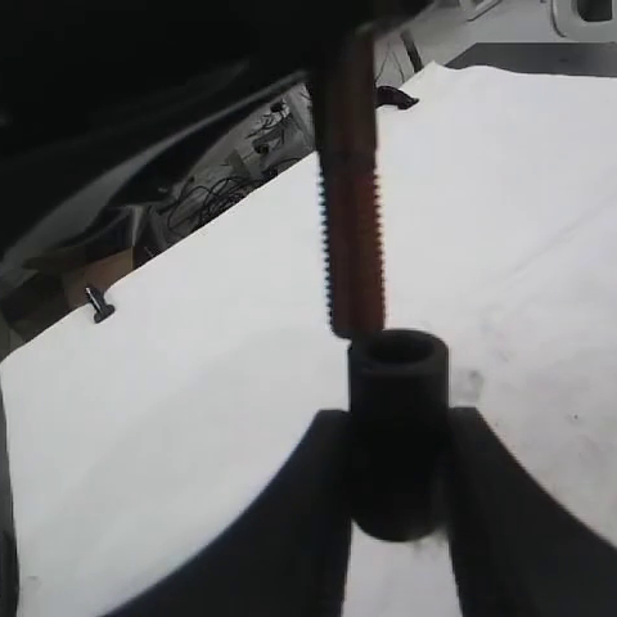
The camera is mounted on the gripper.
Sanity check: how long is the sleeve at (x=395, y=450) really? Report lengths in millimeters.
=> Around 36 mm, longest side.
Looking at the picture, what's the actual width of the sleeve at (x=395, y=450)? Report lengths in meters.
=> 0.017 m wide.
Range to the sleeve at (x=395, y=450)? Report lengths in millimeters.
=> I'd say 104 mm.
